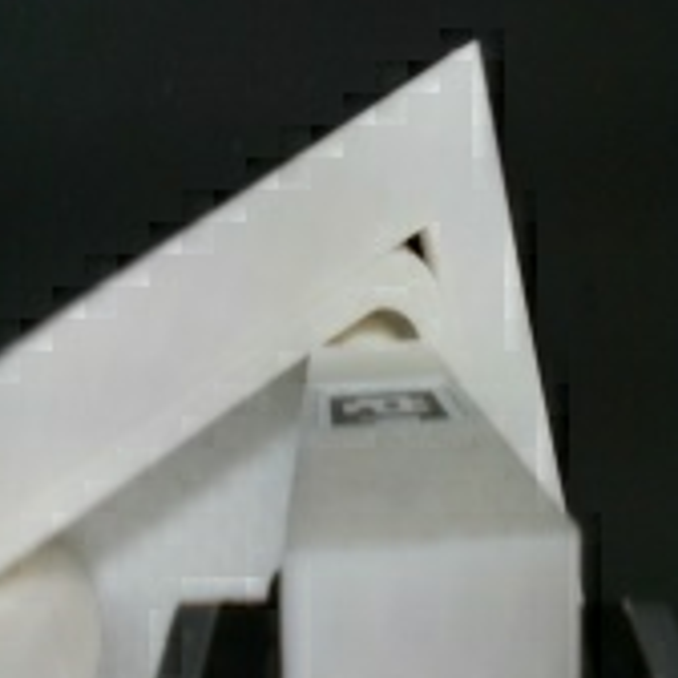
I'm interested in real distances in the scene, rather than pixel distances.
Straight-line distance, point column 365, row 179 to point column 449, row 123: 2.3 centimetres.
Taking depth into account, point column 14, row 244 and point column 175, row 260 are 5.9 centimetres apart.
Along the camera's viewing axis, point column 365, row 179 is 16.3 centimetres out.
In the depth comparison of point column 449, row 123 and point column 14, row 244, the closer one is point column 449, row 123.
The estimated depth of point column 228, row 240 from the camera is 16.3 centimetres.
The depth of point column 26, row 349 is 16.3 centimetres.
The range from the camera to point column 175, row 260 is 16.3 centimetres.
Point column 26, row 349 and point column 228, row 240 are 5.1 centimetres apart.
